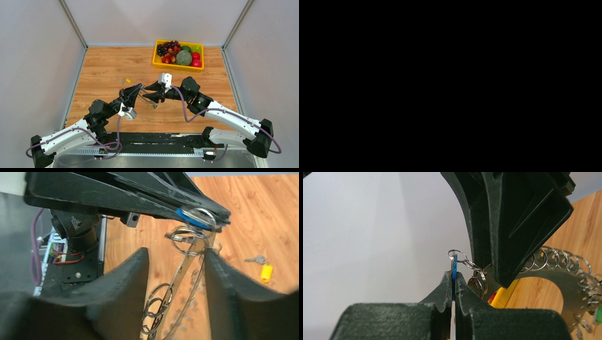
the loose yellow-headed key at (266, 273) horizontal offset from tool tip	Right: 21.1 cm
